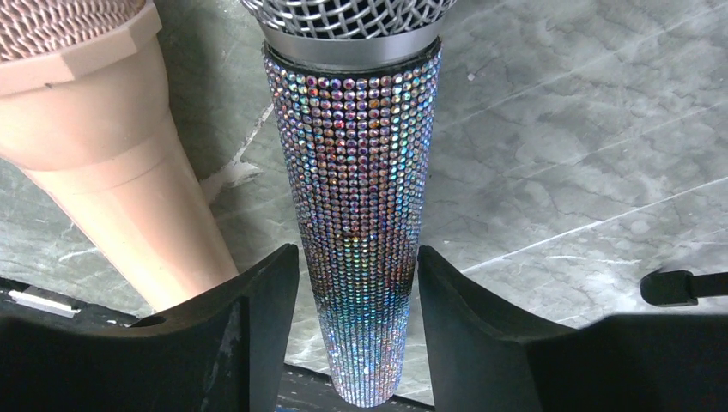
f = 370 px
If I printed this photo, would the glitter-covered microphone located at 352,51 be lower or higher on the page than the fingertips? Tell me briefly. In the photo, the glitter-covered microphone located at 352,51 appears higher than the fingertips.
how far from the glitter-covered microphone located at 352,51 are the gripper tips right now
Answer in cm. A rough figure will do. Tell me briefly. It's 9 centimeters.
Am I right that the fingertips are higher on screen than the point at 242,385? Yes.
